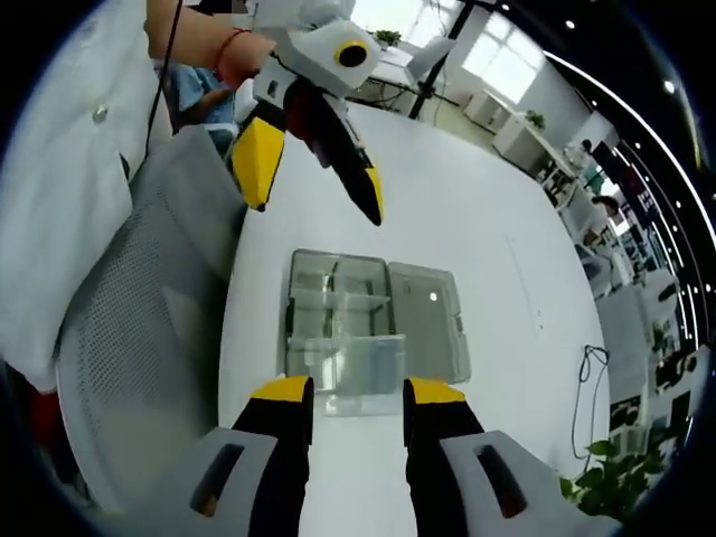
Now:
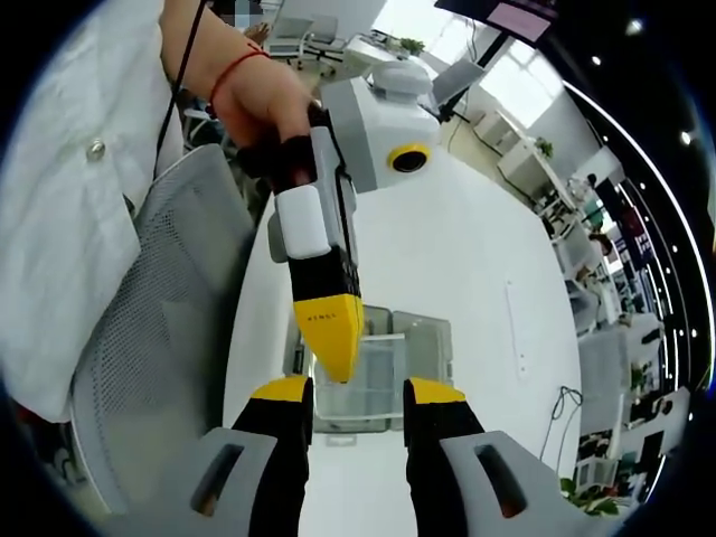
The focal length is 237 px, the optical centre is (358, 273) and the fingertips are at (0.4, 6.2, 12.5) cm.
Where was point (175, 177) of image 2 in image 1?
[164, 152]
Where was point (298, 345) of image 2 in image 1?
[288, 299]
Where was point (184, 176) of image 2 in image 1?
[173, 150]
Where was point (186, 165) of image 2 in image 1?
[174, 141]
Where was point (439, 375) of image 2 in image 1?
[448, 330]
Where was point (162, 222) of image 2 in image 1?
[154, 193]
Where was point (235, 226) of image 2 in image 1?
[226, 204]
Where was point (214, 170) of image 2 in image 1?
[200, 144]
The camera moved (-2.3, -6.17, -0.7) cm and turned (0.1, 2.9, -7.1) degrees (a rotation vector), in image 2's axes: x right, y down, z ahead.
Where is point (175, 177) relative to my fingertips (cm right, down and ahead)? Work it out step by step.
Same point in image 1: (164, 152)
Lens distortion: too large to triangulate
Depth by eye ≈ 16.3 cm
Right of the camera ≈ -17.7 cm
Down from the camera ≈ -9.3 cm
From the fingertips = (right, down, depth) - fingertips = (-17.7, -9.3, 16.3) - (0.4, 6.2, 12.5) = (-18.1, -15.5, 3.8) cm
Between the fingers? no
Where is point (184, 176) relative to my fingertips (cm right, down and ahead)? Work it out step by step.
Same point in image 1: (173, 150)
Lens distortion: too large to triangulate
Depth by eye ≈ 17.3 cm
Right of the camera ≈ -17.4 cm
Down from the camera ≈ -9.7 cm
From the fingertips = (right, down, depth) - fingertips = (-17.4, -9.7, 17.3) - (0.4, 6.2, 12.5) = (-17.8, -15.9, 4.8) cm
Between the fingers? no
